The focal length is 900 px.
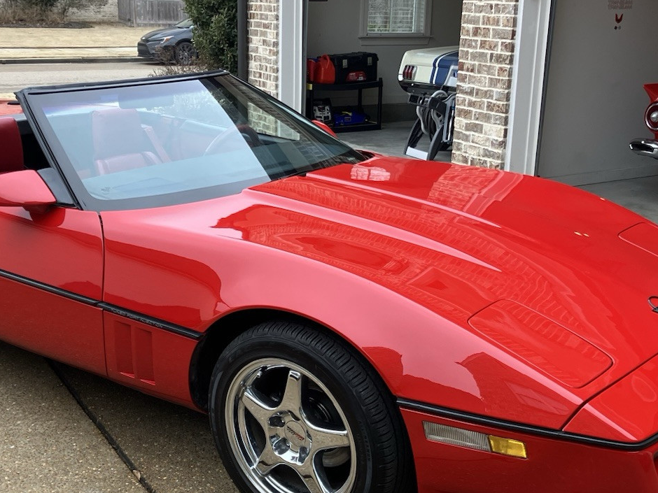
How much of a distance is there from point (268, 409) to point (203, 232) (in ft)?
2.04

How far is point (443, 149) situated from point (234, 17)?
159 inches

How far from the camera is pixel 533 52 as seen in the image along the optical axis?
6.99 m

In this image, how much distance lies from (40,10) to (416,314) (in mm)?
33215

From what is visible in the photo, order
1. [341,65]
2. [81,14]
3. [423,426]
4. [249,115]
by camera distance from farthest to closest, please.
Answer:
[81,14] > [341,65] > [249,115] > [423,426]

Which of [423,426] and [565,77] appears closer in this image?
[423,426]

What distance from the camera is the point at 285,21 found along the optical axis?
30.0ft

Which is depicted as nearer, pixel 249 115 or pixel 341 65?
pixel 249 115

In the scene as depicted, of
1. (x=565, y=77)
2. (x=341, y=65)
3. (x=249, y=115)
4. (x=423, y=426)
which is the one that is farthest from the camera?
(x=341, y=65)

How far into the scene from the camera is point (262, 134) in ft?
12.3

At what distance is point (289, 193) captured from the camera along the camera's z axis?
326 cm

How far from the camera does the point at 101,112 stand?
348 cm

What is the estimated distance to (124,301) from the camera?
2.96 meters

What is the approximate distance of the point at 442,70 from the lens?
27.8 feet

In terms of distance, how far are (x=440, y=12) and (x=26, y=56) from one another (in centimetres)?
1386

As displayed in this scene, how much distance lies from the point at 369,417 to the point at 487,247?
0.78m

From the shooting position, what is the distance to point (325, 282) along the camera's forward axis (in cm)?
257

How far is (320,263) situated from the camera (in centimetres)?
263

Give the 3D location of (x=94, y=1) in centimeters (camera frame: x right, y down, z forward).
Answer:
(-887, -920, 3444)

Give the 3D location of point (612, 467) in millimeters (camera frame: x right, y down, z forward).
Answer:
(692, 541, 2171)

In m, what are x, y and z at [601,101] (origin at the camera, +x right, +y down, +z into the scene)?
(2.41, -1.28, 8.11)

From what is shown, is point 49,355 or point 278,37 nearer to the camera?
point 49,355

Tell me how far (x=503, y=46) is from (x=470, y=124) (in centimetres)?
68
